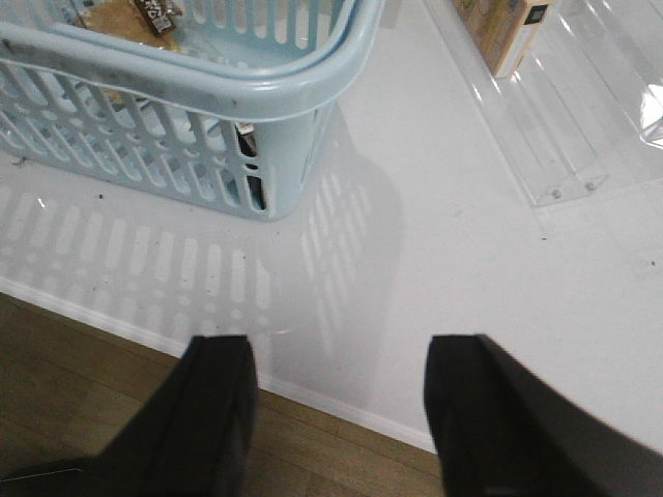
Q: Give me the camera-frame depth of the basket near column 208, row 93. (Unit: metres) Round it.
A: 0.23 m.
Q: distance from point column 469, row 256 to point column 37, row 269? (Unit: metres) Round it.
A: 0.33 m.
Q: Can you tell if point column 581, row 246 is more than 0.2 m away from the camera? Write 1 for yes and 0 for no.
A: 1
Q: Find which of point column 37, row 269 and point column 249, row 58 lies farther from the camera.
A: Point column 249, row 58.
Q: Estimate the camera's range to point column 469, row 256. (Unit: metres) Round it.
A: 0.41 m.
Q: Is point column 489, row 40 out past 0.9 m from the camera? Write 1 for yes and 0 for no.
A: 0
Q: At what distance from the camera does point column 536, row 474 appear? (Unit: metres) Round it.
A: 0.08 m.
